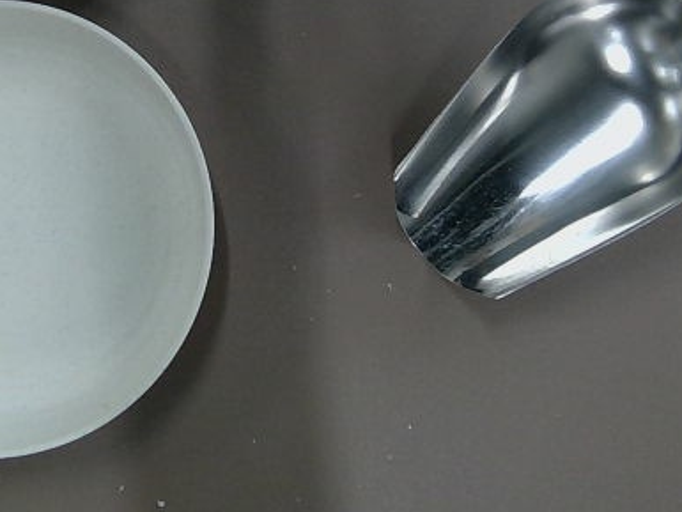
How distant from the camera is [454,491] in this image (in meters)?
0.369

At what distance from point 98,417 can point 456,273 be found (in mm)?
167

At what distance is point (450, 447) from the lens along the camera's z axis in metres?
0.368

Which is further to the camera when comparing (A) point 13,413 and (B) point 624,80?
(A) point 13,413

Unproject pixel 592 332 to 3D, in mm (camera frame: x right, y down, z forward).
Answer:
(110, 33, 362)

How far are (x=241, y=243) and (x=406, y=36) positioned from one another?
120 mm

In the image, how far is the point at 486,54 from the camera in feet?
1.186

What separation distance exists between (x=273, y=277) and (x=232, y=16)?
12.1cm

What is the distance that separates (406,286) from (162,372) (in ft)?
0.388

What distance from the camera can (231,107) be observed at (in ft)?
1.220

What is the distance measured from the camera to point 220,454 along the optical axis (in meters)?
0.377

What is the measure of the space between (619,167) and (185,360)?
208 mm

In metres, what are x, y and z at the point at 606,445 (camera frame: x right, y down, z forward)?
(0.116, 0.082, 0.363)

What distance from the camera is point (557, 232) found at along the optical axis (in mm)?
341

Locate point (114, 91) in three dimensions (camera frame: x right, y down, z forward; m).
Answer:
(-0.103, -0.075, 0.369)

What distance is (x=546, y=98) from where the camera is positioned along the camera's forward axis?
0.333 meters

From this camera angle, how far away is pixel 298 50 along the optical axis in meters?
0.368

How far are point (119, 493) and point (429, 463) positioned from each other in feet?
0.464

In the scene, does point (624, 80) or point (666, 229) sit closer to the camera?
point (624, 80)

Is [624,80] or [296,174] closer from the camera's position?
[624,80]

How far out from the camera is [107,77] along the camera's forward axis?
366 millimetres
